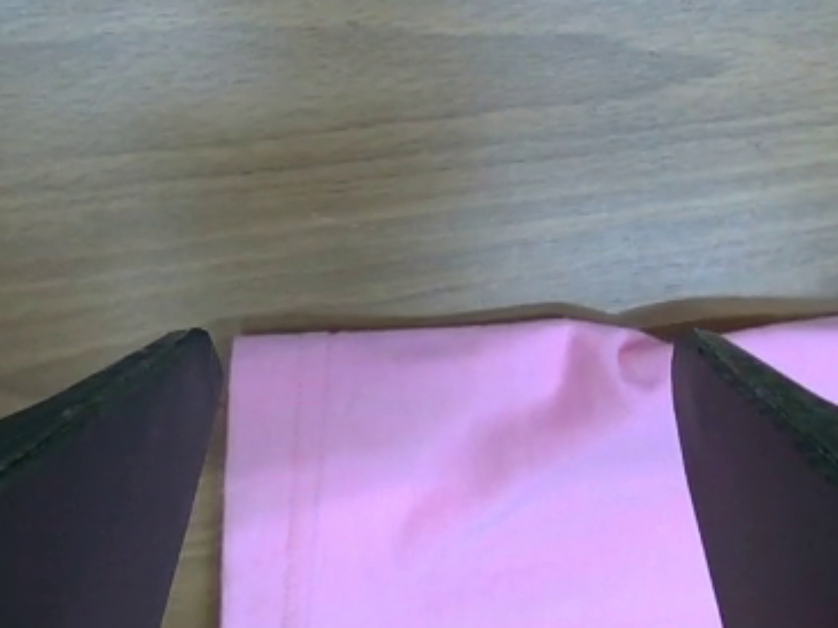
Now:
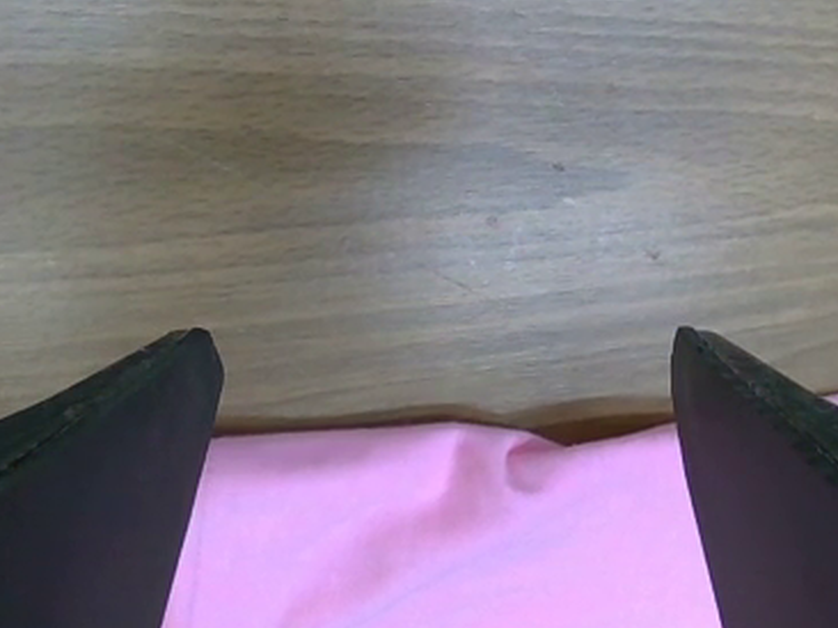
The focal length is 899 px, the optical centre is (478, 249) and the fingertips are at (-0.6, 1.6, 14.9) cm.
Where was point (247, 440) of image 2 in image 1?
[364, 335]
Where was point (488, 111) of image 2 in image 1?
[580, 1]
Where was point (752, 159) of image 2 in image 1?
out of view
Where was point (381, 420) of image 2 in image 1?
[492, 318]
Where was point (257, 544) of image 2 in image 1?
[378, 441]
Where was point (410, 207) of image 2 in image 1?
[510, 100]
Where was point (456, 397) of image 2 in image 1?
[567, 292]
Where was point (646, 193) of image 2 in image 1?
[745, 79]
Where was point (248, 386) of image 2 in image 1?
[363, 283]
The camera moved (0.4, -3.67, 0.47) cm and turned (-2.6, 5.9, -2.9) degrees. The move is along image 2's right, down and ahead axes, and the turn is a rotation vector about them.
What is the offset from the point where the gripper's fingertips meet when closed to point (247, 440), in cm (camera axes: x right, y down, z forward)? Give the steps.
In image 1: (364, 335)
Lens distortion: small
Corrected for the turn = (364, 335) rotated by (2.6, -5.9, 2.9) degrees = (266, 287)
Shift in y = 287 - 440 = -153 px
Pixels from centre = 287 - 249 = 38 px
Depth = (focal length * move down - pixels from centre * move ahead) / shift = (899 * (-3.67) - 38 * 0.47) / (-153) = (-3299.33 - 17.86) / (-153) = -3317.19 / (-153) = 21.7 cm
Right of the camera = (x - centre x) * depth / focal length = (247 - 478) * 21.7 / 899 = -5.6 cm
Down from the camera = (y - centre y) * depth / focal length = (440 - 249) * 21.7 / 899 = 4.6 cm
From the fingertips = (right, down, depth) - fingertips = (-5.6, 4.6, 21.7) - (-0.6, 1.6, 14.9) = (-5.0, 3.0, 6.8) cm
If I closed now, would that point be between the fingertips? no
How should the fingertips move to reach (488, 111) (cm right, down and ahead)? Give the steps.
In image 1: (580, 1)
Lens distortion: small
Corrected for the turn = (580, 1) rotated by (2.6, -5.9, 2.9) degrees = (501, -38)
Shift in y = -38 - 111 = -149 px
Pixels from centre = -38 - 249 = -287 px
Depth = (focal length * move down - pixels from centre * move ahead) / shift = (899 * (-3.67) - (-287) * 0.47) / (-149) = (-3299.33 - (-134.89)) / (-149) = -3164.44 / (-149) = 21.2 cm
Right of the camera = (x - centre x) * depth / focal length = (488 - 478) * 21.2 / 899 = 0.2 cm
Down from the camera = (y - centre y) * depth / focal length = (111 - 249) * 21.2 / 899 = -3.3 cm
From the fingertips = (right, down, depth) - fingertips = (0.2, -3.3, 21.2) - (-0.6, 1.6, 14.9) = (0.8, -4.9, 6.3) cm
If I closed now, would that point be between the fingertips? no
